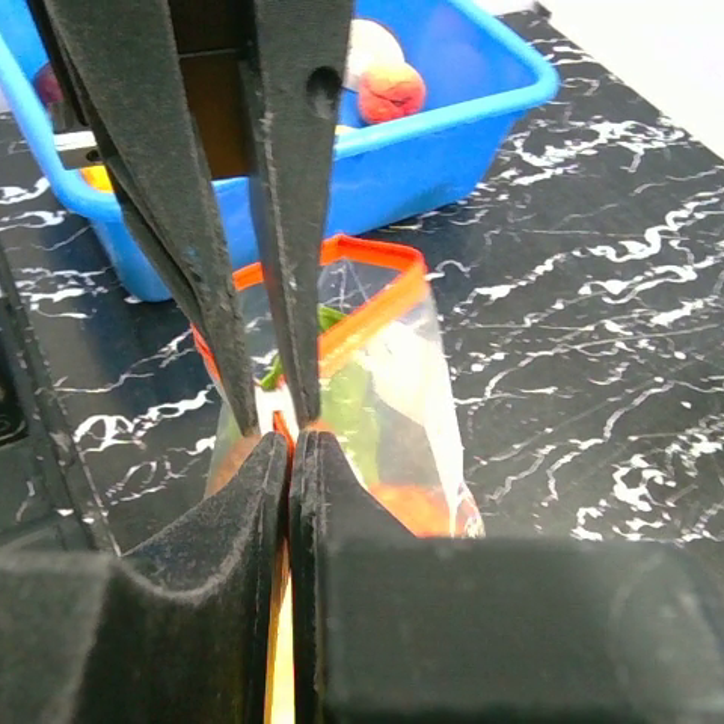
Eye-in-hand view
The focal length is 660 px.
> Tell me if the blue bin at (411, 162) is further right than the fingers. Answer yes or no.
Yes
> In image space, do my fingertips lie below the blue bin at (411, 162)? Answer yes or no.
Yes
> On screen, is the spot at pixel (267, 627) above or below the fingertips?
Below
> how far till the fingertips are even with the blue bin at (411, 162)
35.1 centimetres
